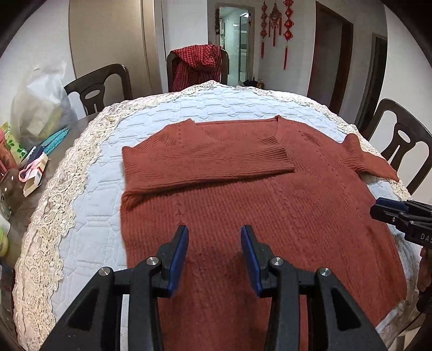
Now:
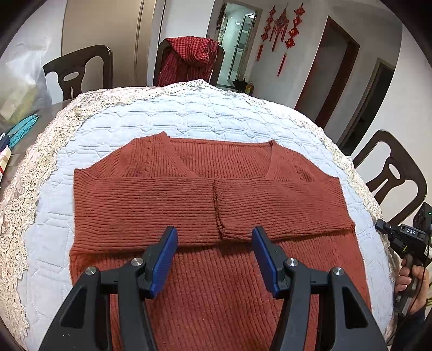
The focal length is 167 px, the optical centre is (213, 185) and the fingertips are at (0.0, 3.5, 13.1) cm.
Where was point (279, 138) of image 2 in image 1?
[284, 115]
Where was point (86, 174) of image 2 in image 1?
[133, 149]
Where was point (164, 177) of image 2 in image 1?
[195, 144]
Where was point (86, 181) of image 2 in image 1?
[133, 154]
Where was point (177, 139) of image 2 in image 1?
[201, 123]
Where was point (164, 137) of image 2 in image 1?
[191, 122]
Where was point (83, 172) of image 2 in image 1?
[131, 148]
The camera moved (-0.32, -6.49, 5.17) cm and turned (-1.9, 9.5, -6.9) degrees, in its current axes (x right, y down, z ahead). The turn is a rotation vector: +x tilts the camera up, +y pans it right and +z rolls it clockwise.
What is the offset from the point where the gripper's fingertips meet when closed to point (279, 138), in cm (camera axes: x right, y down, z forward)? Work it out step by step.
Match in image 1: (284, 115)
Lens distortion: too large to triangulate
Estimated depth ≈ 31.5 cm
Right of the camera ≈ 13.5 cm
Down from the camera ≈ -9.8 cm
From the fingertips = (right, down, depth) − fingertips = (13.5, -9.8, 31.5) − (0.0, 3.5, 13.1) = (13.5, -13.3, 18.4) cm
Would the fingertips close on that exact spot? no
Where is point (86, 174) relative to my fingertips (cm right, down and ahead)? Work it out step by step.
Match in image 1: (133, 149)
Lens distortion: too large to triangulate
Estimated depth ≈ 14.9 cm
Right of the camera ≈ -14.5 cm
Down from the camera ≈ -1.3 cm
From the fingertips = (right, down, depth) − fingertips = (-14.5, -1.3, 14.9) − (0.0, 3.5, 13.1) = (-14.5, -4.8, 1.8) cm
Would the fingertips close on that exact spot? no
